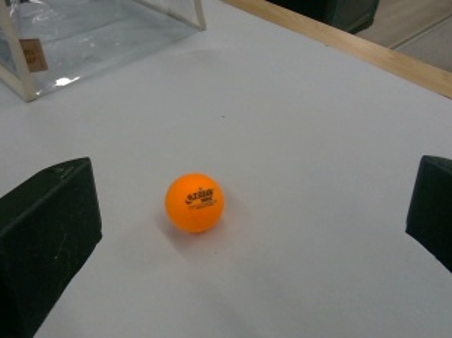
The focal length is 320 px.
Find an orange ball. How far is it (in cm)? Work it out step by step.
Position in the image: (194, 202)
Endpoints: (164, 203), (224, 203)
Apparent span = 224 - 164 = 60 px
Actual span ≈ 3.9 cm
Distance from the camera = focal length · actual span / apparent span = 320 · 3.9 / 60 = 20.8 cm
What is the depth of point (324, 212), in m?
0.238
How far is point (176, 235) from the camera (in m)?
0.222
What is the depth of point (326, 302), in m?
0.193
